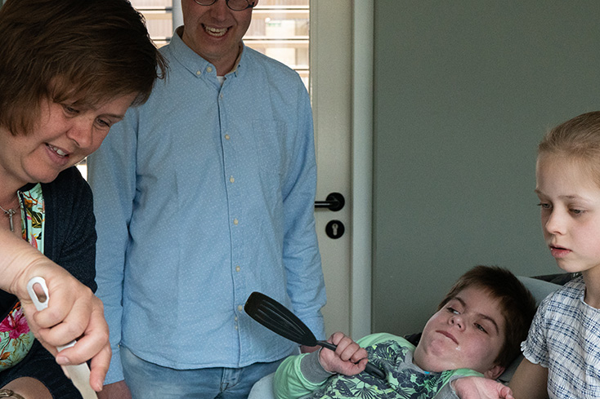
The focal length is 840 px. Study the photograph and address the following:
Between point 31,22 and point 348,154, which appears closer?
point 31,22

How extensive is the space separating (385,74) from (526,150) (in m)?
0.48

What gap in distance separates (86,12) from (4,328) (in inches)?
17.8

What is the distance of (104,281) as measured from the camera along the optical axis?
6.10 feet

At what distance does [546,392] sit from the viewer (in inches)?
62.1

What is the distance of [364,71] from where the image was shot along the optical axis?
8.58 ft

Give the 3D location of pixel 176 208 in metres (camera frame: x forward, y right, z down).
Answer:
(1.88, -0.28, 0.02)

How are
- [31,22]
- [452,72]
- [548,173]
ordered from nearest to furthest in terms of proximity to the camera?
[31,22] → [548,173] → [452,72]

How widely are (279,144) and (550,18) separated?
106cm

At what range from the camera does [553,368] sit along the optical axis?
58.4 inches

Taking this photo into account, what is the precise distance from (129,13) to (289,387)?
39.3 inches

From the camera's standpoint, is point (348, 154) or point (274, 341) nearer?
point (274, 341)

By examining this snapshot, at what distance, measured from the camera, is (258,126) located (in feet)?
6.41

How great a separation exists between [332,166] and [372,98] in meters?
0.25

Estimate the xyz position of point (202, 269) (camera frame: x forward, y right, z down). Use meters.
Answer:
(1.88, -0.22, 0.16)

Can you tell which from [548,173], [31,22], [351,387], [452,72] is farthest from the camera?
[452,72]

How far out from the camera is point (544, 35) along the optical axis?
8.38 feet

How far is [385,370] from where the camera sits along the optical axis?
184 centimetres

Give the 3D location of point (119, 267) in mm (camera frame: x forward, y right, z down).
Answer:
(1882, -408, 154)

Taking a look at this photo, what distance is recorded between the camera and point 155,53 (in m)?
1.10

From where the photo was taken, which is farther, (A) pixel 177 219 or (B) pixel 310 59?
(B) pixel 310 59

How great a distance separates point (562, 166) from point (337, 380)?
2.19ft

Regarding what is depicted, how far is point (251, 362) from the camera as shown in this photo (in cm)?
191
